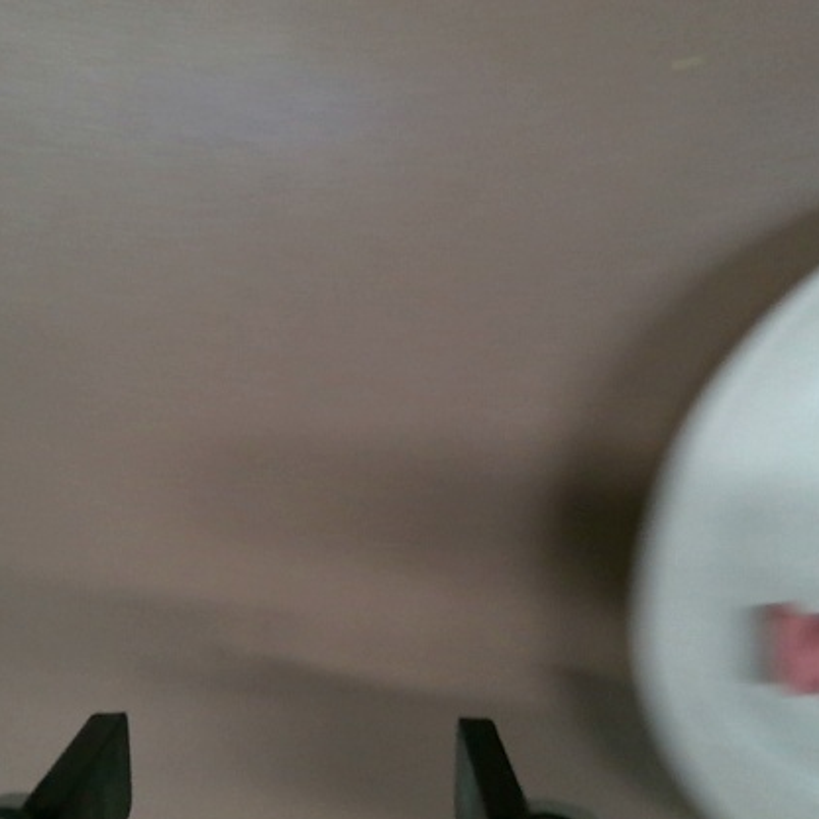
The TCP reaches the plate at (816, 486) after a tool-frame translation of 135 mm right, 52 mm up and 40 mm forward.
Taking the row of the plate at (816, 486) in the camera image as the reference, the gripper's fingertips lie below it.
